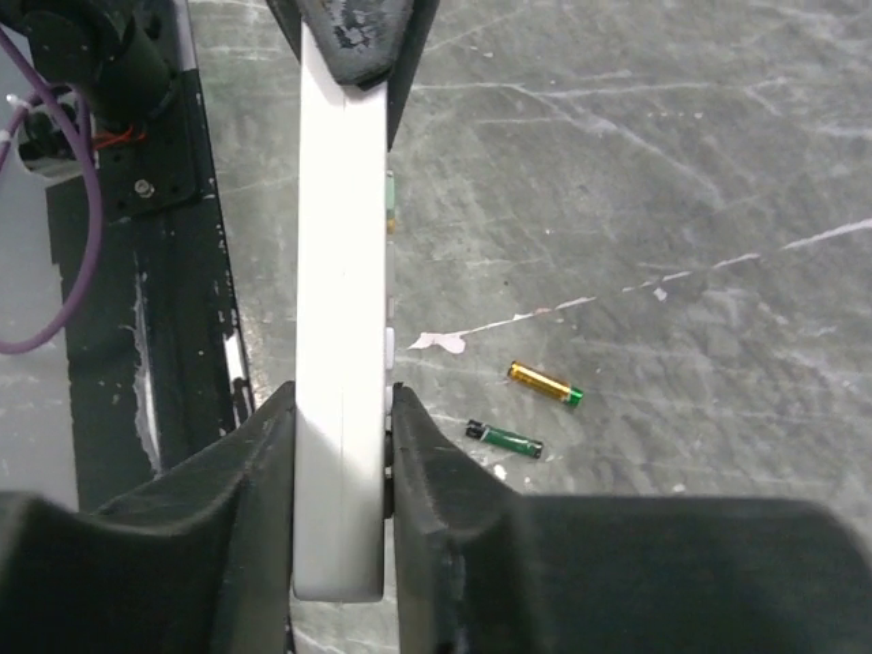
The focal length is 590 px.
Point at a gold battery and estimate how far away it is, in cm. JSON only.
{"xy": [557, 388], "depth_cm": 33.4}
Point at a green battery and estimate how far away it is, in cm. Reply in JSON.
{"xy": [481, 432], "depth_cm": 33.4}
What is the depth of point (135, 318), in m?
0.390
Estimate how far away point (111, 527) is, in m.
0.041
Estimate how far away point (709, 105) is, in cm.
38.1
